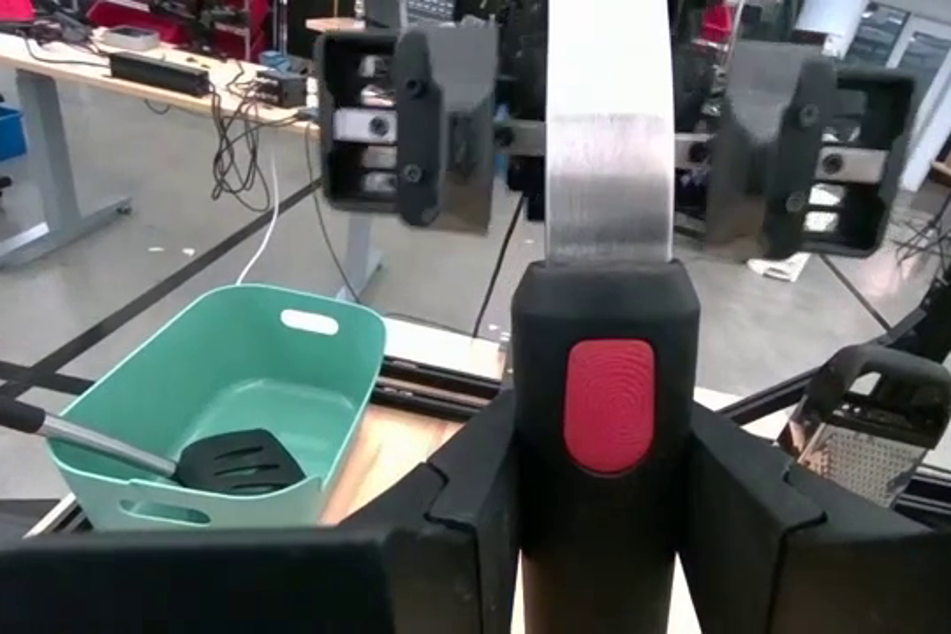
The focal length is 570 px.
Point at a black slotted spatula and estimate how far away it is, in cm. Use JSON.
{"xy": [238, 464], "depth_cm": 51.7}
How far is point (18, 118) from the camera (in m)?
2.668
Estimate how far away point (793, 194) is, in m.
0.160
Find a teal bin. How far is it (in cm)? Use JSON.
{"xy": [265, 358], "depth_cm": 62.6}
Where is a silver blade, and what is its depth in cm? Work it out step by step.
Position in the image: (610, 95)
Endpoints: (546, 131), (673, 131)
Apparent size = 673 - 546 = 127 px
Real size ≈ 1.7 cm
Distance from the camera = focal length * real size / apparent size = 570 * 1.7 / 127 = 7.6 cm
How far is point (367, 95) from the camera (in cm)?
19.0
